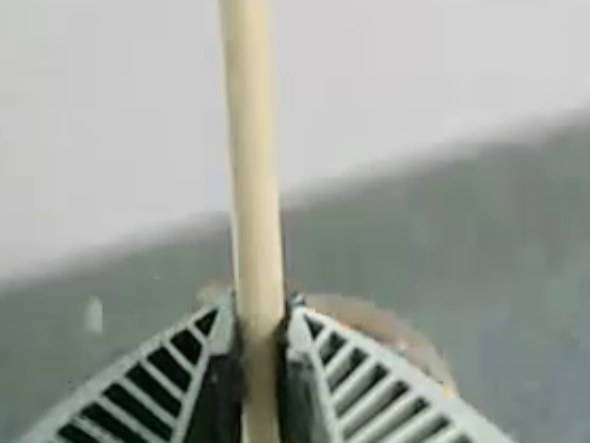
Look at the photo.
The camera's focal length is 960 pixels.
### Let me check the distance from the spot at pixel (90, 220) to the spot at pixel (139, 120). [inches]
2.7

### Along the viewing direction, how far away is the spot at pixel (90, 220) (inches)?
21.4

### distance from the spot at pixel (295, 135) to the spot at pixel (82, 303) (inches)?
6.1

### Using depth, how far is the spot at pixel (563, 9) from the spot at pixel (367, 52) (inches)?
5.2

